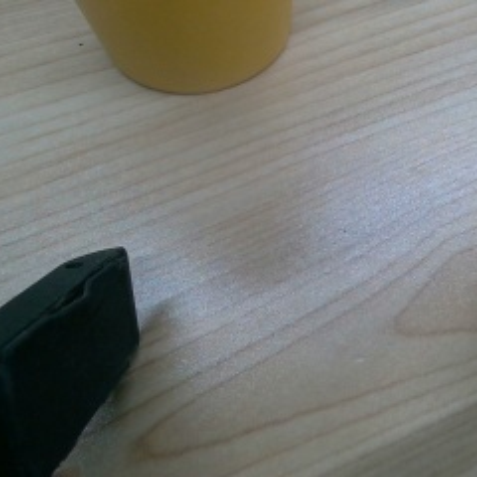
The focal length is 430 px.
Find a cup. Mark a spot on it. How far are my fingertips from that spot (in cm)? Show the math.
Where the fingertips would meet: pixel (339, 267), depth ≈ 11.4 cm
Cup: pixel (189, 46), depth ≈ 11.3 cm
Forward = object depth - fingertip depth = 11.3 - 11.4 = -0.1 cm
Right of the fingertips ≈ -3.9 cm
Down from the fingertips ≈ -5.8 cm
Total distance = √(forward² + right² + down²) = √((-0.1)² + (-3.9)² + (-5.8)²) = 7.0 cm
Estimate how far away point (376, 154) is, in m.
0.12
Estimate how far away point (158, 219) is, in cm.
11.0
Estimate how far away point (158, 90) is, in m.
0.13
